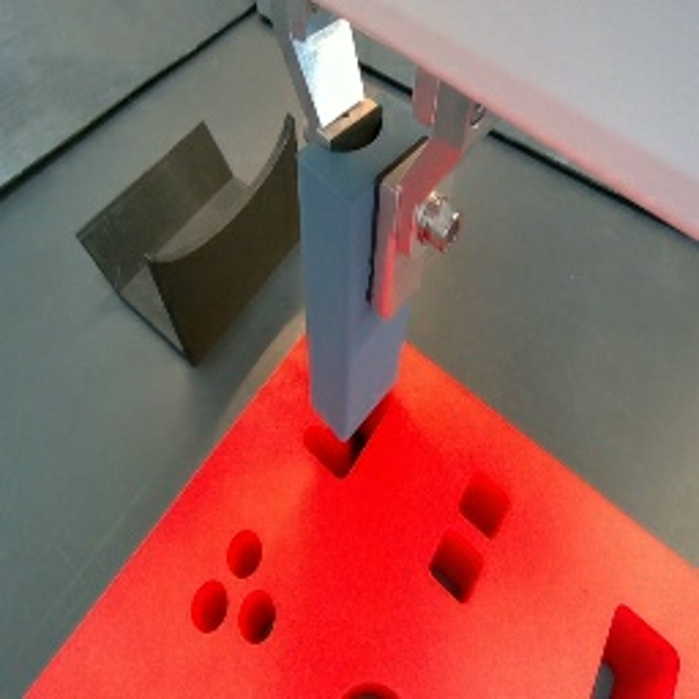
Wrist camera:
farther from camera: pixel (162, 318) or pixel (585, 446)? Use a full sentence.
Out of pixel (162, 318) and pixel (585, 446), the one further from the camera is pixel (162, 318).
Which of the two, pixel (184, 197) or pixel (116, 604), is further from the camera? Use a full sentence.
Of pixel (184, 197) and pixel (116, 604), the more distant from the viewpoint is pixel (184, 197).
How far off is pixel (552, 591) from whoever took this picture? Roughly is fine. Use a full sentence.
The photo places pixel (552, 591) at a depth of 0.17 m.
